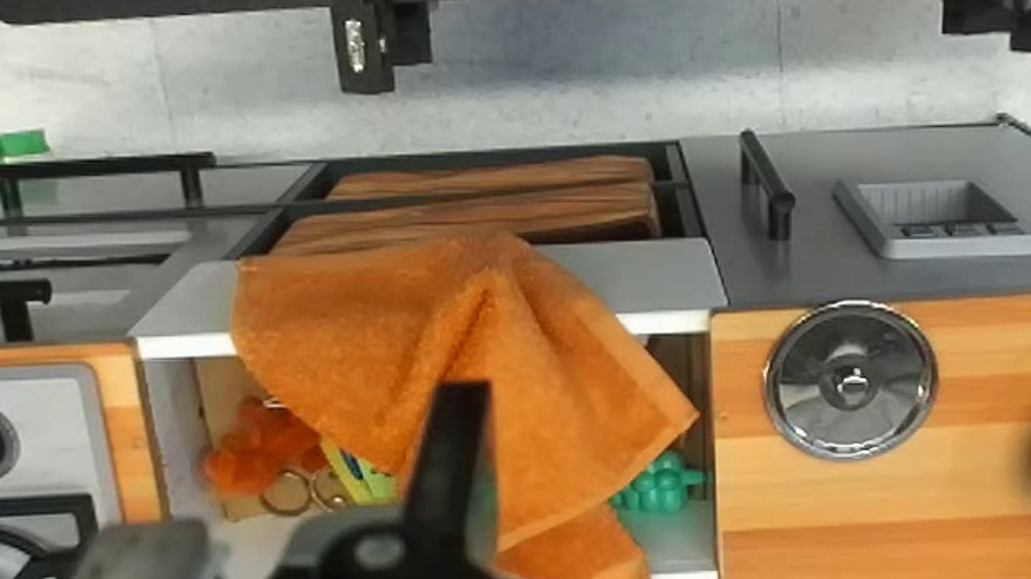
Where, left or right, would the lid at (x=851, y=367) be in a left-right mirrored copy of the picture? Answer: left
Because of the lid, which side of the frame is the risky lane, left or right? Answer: right
